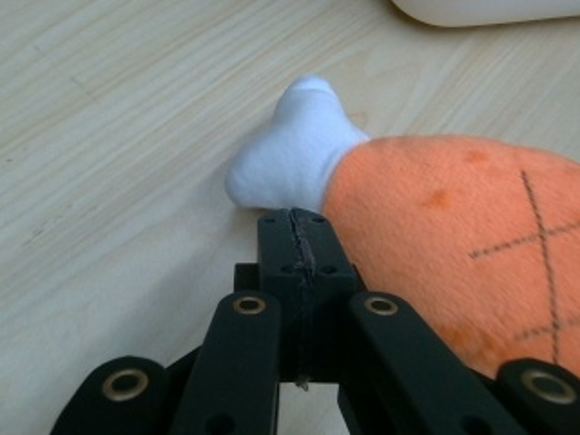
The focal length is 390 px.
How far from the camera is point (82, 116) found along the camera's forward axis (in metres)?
0.15

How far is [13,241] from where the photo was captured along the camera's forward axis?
0.13m

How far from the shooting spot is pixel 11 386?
115 mm

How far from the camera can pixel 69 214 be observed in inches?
5.44

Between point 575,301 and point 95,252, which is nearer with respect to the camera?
point 575,301

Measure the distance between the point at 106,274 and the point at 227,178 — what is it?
0.05m

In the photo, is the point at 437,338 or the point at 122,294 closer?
the point at 437,338

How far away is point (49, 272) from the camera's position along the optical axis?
0.425 feet

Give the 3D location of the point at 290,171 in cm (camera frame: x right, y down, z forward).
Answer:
(0.0, -1.4, 11.6)

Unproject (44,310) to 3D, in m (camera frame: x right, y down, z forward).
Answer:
(-0.082, 0.031, 0.125)

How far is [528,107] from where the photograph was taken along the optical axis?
0.614 feet

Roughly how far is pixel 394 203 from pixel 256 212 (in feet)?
0.17

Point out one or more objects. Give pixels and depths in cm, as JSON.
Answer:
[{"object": "plush toy", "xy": [495, 263], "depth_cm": 11.0}]

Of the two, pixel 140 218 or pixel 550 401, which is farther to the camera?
pixel 140 218

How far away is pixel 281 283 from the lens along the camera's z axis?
7.8cm

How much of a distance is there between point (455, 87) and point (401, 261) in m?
0.12

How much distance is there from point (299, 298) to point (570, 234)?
8.1 cm

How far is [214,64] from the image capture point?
0.571ft
